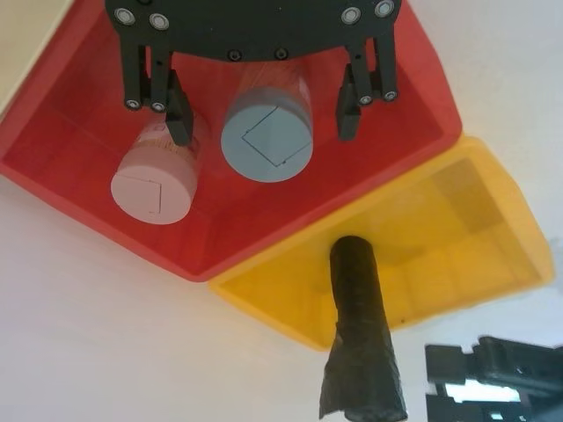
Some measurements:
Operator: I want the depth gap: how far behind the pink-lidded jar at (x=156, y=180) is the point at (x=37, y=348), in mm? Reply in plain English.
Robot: Roughly 45 mm.
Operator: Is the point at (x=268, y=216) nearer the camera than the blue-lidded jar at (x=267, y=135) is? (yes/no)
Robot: no
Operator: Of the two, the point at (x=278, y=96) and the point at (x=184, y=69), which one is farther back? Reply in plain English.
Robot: The point at (x=184, y=69) is more distant.
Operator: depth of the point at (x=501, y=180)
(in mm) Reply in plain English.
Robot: Somewhere near 244 mm.
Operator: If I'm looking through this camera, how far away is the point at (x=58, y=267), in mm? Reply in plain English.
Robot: It's roughly 296 mm from the lens.
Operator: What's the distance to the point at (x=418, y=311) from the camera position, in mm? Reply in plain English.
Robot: It's 365 mm away.
